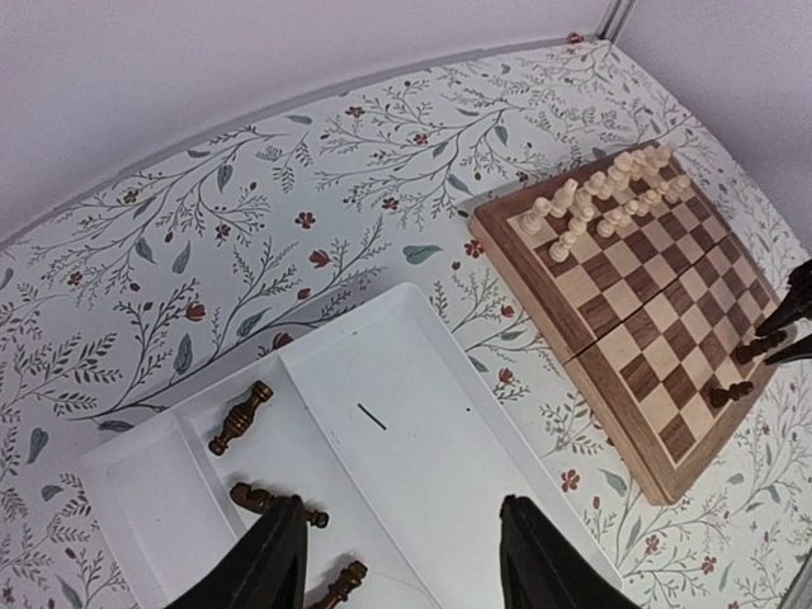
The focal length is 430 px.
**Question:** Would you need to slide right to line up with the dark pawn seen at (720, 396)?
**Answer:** Yes

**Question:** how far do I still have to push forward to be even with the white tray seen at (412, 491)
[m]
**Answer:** Approximately 0.124 m.

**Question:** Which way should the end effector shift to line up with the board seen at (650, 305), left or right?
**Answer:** For the board seen at (650, 305), it's right.

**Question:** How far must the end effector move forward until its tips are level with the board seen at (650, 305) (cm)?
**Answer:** About 23.0 cm.

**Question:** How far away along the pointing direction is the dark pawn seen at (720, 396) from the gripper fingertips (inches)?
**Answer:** Roughly 6.4 in.

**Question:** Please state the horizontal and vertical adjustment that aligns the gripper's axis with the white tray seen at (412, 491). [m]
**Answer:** It's 0.006 m to the right and 0.142 m down.

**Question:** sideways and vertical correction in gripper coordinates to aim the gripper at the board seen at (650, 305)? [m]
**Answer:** The in-plane displacement from the gripper axis to the board seen at (650, 305) amounts to 0.208 m to the right and 0.058 m down.

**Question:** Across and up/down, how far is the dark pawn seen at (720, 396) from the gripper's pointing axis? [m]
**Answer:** The alignment correction needed for the dark pawn seen at (720, 396) in the end effector's frame is 0.263 m to the right and 0.110 m down.

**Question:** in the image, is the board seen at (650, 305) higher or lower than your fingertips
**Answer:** In the image, the board seen at (650, 305) appears higher than the fingertips.

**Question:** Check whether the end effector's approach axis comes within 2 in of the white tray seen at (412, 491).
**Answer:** No

